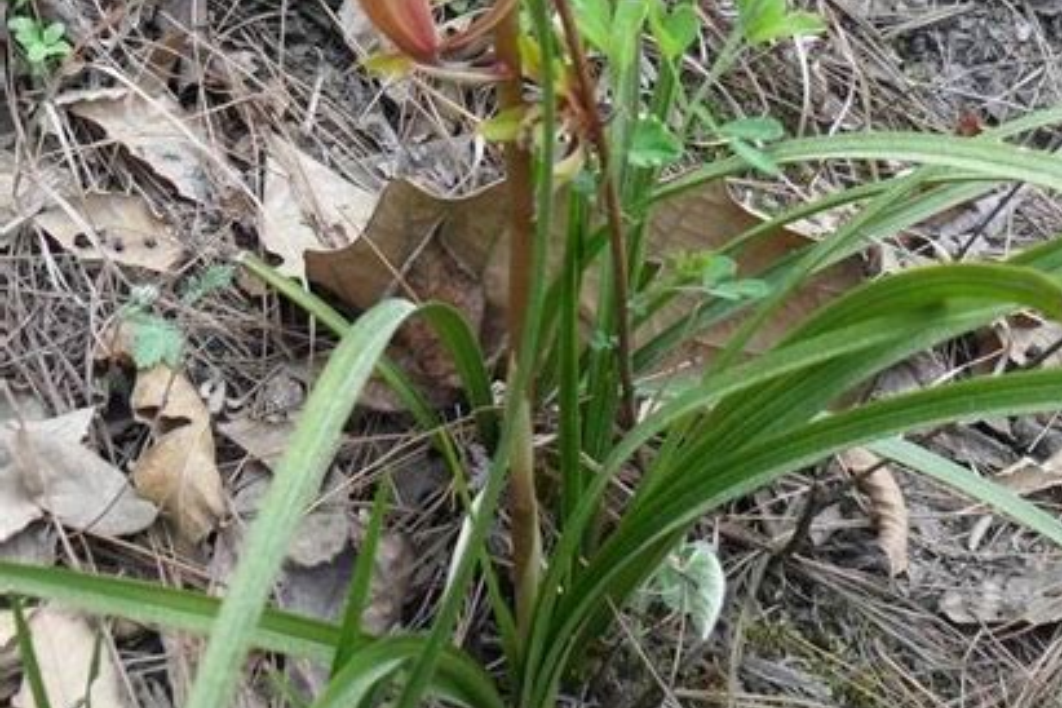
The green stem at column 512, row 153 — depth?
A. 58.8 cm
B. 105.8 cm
A
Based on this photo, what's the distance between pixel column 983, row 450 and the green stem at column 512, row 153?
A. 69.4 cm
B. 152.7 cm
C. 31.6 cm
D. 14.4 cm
C
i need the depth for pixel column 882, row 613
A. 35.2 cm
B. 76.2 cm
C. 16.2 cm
B
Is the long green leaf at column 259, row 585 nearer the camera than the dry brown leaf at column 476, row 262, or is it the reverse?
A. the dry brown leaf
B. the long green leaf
B
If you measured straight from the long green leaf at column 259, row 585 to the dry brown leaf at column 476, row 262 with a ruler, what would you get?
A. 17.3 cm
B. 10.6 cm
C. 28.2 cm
C
